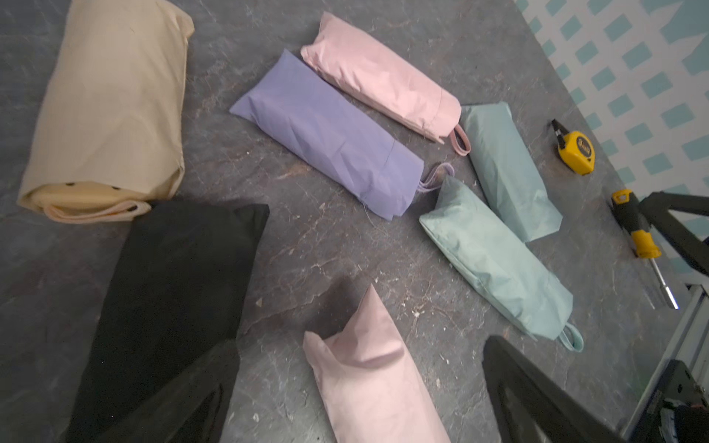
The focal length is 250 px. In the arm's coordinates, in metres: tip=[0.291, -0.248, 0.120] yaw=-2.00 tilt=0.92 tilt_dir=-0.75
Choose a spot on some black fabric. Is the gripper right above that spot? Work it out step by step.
Black fabric: pixel (173, 303)
Going straight down, the gripper lands at: (314, 343)
Offset right in the image ≈ -0.081 m
Offset up in the image ≈ 0.020 m
Image right, in the arm's axes = (cos(yaw), sin(yaw)) = (cos(-2.00), sin(-2.00)) = (-0.416, -0.909)
Image up, in the arm's axes = (-sin(yaw), cos(yaw)) = (0.909, -0.416)
Move = offset right * image right + offset up * image up = -0.081 * (-0.416, -0.909) + 0.020 * (0.909, -0.416) = (0.052, 0.065) m
Target = tip + move = (0.291, -0.248) + (0.052, 0.065) = (0.343, -0.183) m
Length of the move = sqrt(0.052^2 + 0.065^2) = 0.083 m
Lined up (within 0.02 m)? 0.083 >= 0.02, so no
